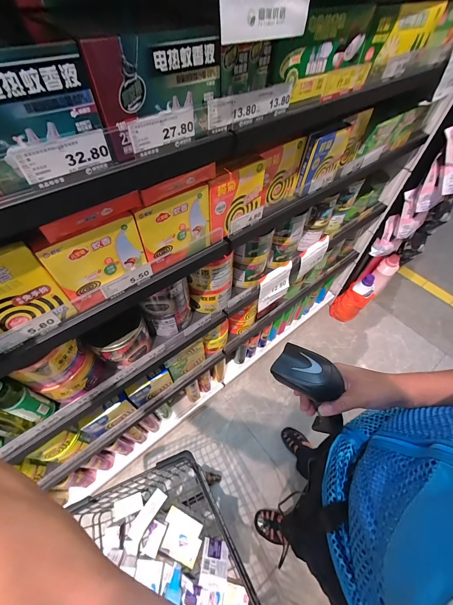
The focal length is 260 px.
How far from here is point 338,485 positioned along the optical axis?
390mm

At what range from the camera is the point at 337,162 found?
2.056ft

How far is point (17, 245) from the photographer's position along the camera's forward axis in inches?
12.13

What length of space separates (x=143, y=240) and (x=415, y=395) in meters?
0.473

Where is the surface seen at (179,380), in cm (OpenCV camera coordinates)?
(-16.3, 27.0, 88.2)

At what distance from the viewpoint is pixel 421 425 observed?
0.323 meters

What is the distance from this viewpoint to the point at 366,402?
36.4 cm

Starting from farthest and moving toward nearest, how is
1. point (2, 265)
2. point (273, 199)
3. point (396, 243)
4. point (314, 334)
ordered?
point (314, 334) → point (396, 243) → point (273, 199) → point (2, 265)

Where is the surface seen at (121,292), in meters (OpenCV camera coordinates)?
(-0.185, -0.017, 0.449)

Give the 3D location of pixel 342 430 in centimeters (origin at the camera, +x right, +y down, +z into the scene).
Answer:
(19.9, 21.9, 43.6)

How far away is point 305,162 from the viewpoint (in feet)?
1.845

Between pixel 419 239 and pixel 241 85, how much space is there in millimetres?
1481

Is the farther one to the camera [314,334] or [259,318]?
[314,334]

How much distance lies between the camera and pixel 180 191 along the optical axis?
15.67 inches

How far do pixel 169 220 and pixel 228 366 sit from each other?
3.187 feet

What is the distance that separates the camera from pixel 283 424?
4.013 feet

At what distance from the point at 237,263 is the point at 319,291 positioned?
75.7 cm

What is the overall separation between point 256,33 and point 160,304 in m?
0.474

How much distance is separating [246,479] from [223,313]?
82.0 cm

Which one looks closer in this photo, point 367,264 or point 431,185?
point 431,185

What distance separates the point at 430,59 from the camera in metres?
0.597

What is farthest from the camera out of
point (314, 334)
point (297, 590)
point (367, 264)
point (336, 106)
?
point (314, 334)

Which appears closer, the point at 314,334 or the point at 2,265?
the point at 2,265
